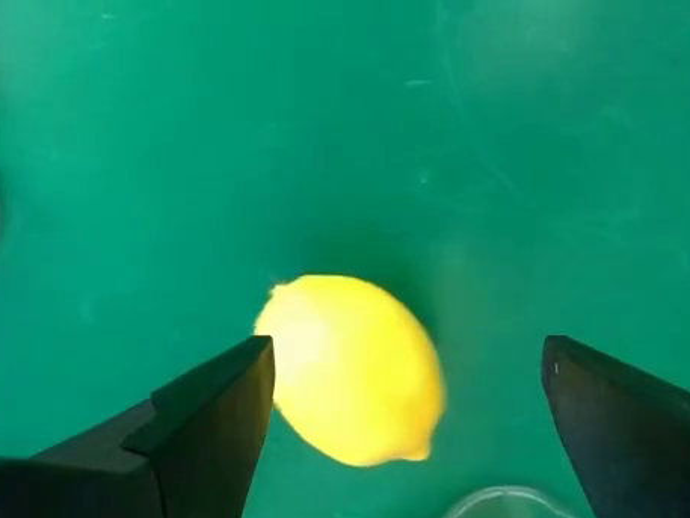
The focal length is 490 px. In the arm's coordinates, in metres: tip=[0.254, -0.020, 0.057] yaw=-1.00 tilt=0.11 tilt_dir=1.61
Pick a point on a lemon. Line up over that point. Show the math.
Lemon: at (358, 391)
Going straight down, the gripper lands at: (418, 275)
Offset right in the picture ≈ -0.017 m
Offset up in the picture ≈ -0.024 m
Picture right, in the arm's axes = (cos(yaw), sin(yaw)) = (cos(-1.00), sin(-1.00)) = (0.540, -0.841)
Picture up, in the arm's axes = (-sin(yaw), cos(yaw)) = (0.841, 0.540)
Move = offset right × picture right + offset up × picture up = -0.017 × (0.540, -0.841) + (-0.024) × (0.841, 0.540) = (-0.029, 0.001) m
Target = tip + move = (0.254, -0.020) + (-0.029, 0.001) = (0.225, -0.019) m
Length of the move = √((-0.029)² + 0.001²) = 0.029 m
Lined up before the move (within 0.02 m)? 0.029 ≥ 0.02, so no
